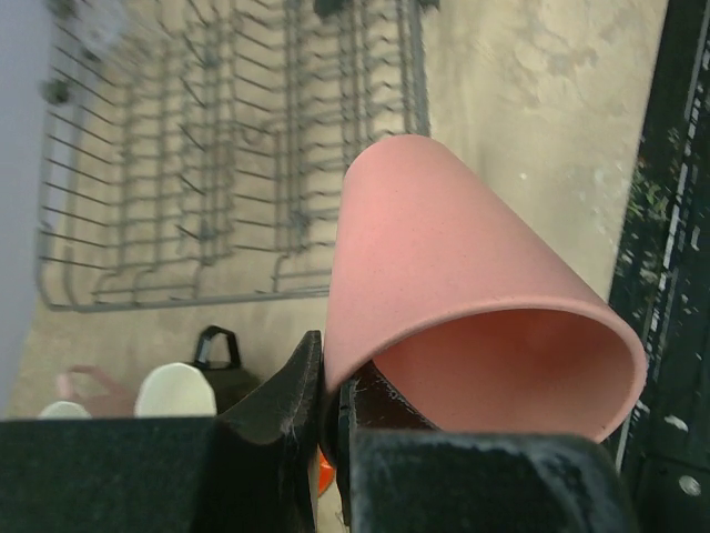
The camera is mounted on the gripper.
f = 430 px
1. Which is closer to the camera if you compare point (71,299) and point (472,184)?
point (472,184)
2. what depth is point (310,472) at
Report lengths in centimeters. Roughly is fine. Leave out the unit.
8
3. What's the camera depth reading for point (601,218)? Report lengths in centimeters. Roughly is fine. Leave out the unit.
41
